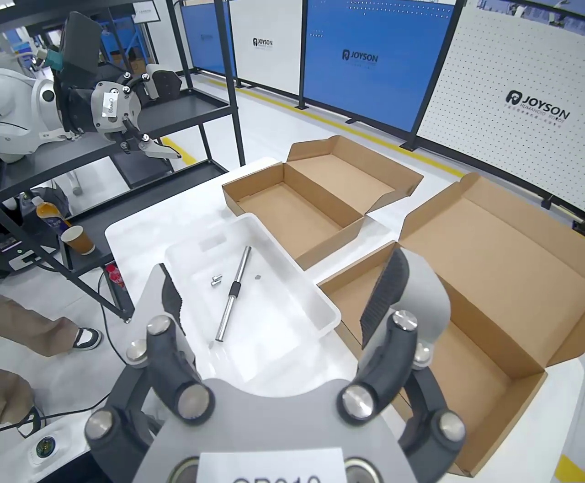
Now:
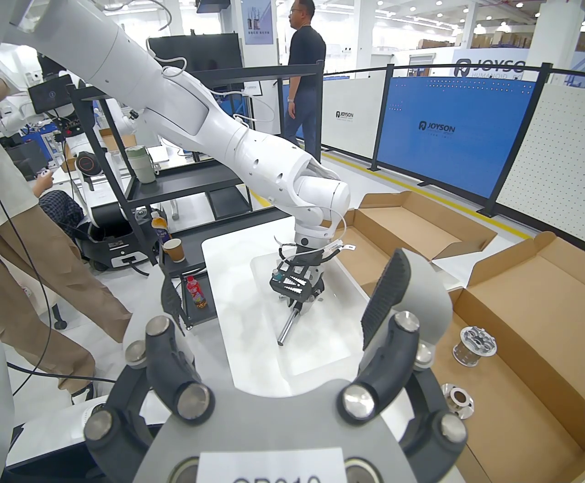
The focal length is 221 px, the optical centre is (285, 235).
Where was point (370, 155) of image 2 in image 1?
[296, 91]
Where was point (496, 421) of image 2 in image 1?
[433, 364]
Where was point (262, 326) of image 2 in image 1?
[196, 328]
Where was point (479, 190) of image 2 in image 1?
[401, 125]
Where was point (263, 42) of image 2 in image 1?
out of view
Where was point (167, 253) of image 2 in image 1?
[69, 245]
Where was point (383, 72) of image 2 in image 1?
out of view
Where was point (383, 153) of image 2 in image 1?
[308, 88]
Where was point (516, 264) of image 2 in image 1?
[442, 208]
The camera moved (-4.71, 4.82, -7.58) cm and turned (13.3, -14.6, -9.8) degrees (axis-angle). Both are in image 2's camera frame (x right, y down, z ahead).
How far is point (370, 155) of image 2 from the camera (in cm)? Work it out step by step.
Same point in image 1: (296, 91)
Lens distortion: small
With the camera's turn undone = (296, 91) rotated by (-13.3, 14.6, 9.8) degrees = (369, 158)
Parallax in y = 158 - 155 = 3 px, too small to triangulate
Depth by eye: about 294.6 cm
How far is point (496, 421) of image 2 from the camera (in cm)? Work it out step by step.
Same point in image 1: (433, 364)
Lens distortion: too large to triangulate
Depth by eye: about 30.2 cm
